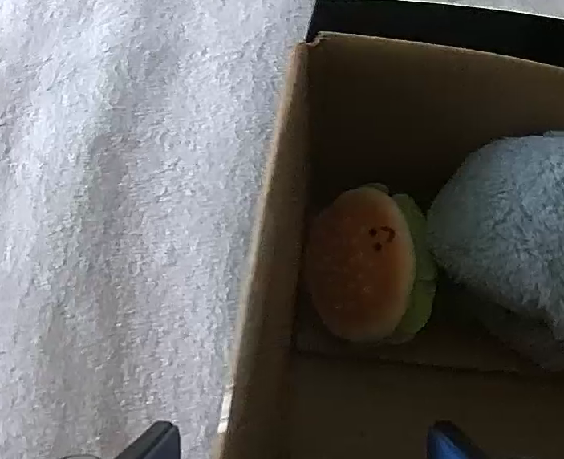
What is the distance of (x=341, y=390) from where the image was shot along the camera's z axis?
21.2 cm

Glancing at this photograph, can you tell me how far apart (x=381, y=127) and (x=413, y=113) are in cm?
1.3

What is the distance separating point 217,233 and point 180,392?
2.87 inches

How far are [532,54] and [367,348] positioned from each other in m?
0.19

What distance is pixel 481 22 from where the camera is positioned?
28.9 cm

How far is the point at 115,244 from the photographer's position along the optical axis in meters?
0.27

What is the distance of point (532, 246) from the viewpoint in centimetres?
16.3

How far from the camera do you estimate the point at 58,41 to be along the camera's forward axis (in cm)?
36.3

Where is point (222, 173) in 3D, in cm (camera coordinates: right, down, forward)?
(-2.8, -2.7, 28.0)

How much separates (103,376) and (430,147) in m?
0.16

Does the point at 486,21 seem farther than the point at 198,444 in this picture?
Yes

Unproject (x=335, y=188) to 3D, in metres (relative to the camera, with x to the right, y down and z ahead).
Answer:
(0.021, -0.016, 0.229)

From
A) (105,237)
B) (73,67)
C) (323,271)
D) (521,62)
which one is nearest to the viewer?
(521,62)

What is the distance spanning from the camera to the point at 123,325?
0.24 meters

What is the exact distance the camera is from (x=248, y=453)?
0.14 meters

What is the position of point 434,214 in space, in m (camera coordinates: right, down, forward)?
(0.050, -0.005, 0.193)

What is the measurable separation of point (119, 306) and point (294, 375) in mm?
84

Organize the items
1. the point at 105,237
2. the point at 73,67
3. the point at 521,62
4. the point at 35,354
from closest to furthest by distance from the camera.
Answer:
1. the point at 521,62
2. the point at 35,354
3. the point at 105,237
4. the point at 73,67

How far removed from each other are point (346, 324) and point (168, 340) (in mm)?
81

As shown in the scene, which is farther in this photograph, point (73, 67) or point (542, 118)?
point (73, 67)

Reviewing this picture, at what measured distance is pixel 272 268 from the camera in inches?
5.88

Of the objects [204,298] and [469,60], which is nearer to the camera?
[469,60]

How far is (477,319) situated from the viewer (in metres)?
0.20
